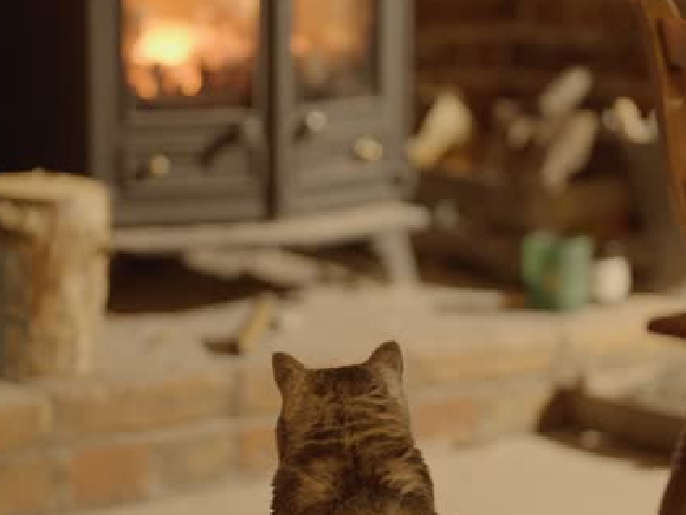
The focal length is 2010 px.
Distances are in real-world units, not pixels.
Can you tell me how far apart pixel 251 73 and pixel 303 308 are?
18.0 inches

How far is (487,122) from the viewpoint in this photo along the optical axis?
453 centimetres

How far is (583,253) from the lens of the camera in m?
3.73

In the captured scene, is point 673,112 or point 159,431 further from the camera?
point 159,431

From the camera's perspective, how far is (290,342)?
3470 millimetres

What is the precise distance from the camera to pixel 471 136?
14.3 ft

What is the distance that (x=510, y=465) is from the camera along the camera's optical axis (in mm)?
3450

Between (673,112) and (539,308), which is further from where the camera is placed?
(539,308)

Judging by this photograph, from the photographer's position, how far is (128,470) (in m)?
3.22

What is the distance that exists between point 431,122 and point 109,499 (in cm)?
137

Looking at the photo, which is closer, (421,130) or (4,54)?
(4,54)

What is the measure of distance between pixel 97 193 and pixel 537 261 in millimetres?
924

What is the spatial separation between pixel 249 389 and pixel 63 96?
614 millimetres

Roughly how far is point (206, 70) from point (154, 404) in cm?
65

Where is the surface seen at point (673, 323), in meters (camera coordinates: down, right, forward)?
(0.05, 0.27, 1.64)

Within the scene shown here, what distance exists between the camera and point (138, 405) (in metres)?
3.21

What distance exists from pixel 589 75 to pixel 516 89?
0.25 metres

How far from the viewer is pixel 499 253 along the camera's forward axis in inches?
159

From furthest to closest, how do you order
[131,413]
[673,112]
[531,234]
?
[531,234] > [131,413] > [673,112]

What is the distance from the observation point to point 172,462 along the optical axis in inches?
129

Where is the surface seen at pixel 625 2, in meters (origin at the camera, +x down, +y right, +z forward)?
(-0.53, 0.59, 4.19)

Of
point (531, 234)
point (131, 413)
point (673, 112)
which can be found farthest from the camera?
point (531, 234)

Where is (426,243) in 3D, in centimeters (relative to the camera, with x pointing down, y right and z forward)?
(-3, 18, 425)
